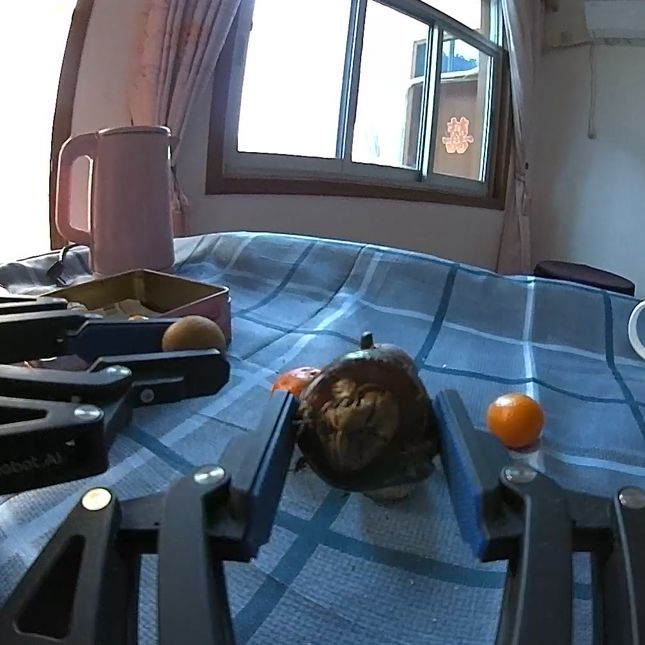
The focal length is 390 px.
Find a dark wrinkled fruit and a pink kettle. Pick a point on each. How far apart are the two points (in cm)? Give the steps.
Dark wrinkled fruit: at (365, 432), depth ≈ 9.8 cm
Pink kettle: at (126, 233), depth ≈ 48.0 cm
Offset in the image plane ≈ 36.0 cm
Depth offset = 48.0 - 9.8 = 38.2 cm
Straight-line distance = √(offset in the image plane² + depth offset²) = √(36.0² + 38.2²) = 52.5 cm
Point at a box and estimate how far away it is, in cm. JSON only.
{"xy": [173, 296], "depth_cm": 38.7}
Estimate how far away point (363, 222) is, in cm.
172.4
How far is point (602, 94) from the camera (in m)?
1.958
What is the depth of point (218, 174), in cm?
124.8
